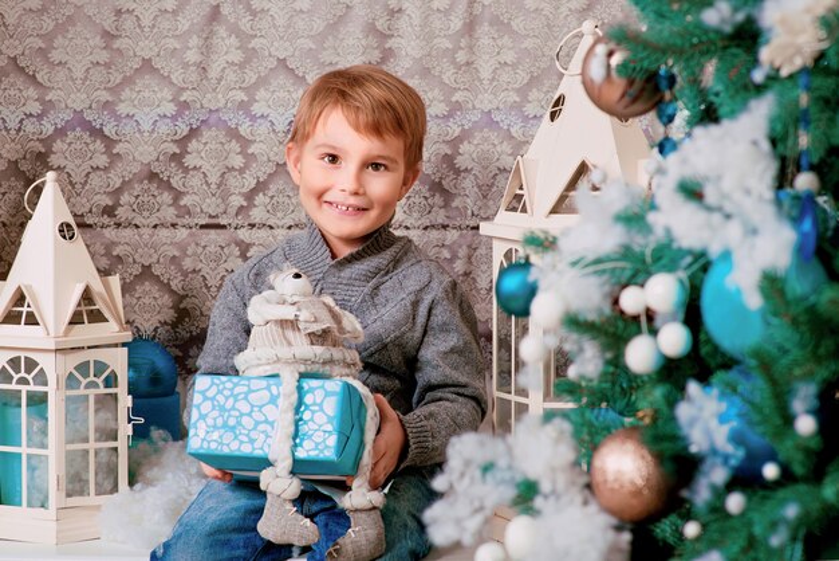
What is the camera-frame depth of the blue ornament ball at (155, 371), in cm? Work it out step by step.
Edges: (149, 338), (149, 398)
Actual size parallel to the image plane: about 11.5 cm
Size in the image = 398 - 338 = 60 px
Focal length: about 1130 px
Distance from the camera = focal length * actual size / size in the image = 1130 * 11.5 / 60 = 216.6 cm
